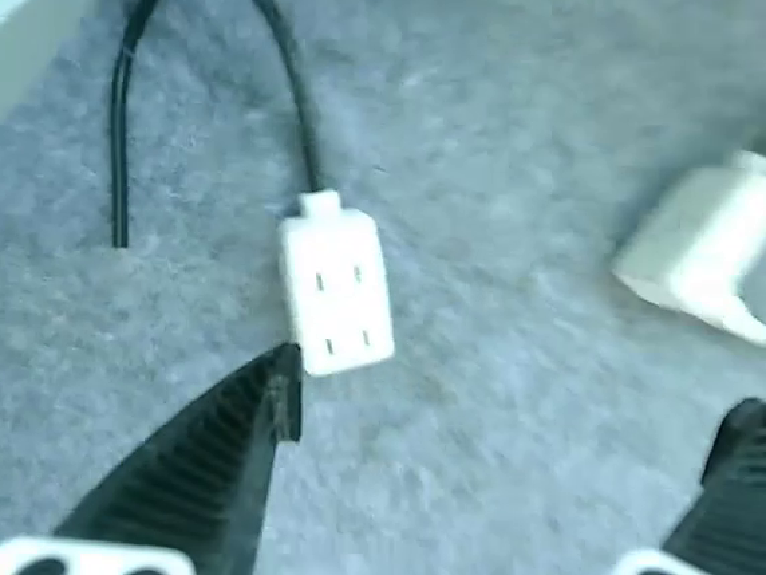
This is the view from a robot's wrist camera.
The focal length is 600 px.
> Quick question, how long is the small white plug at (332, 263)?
2.3 inches.
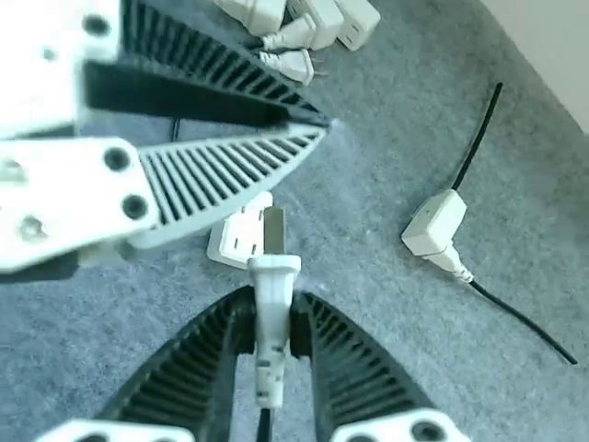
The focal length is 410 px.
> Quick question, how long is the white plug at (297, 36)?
1.3 inches.
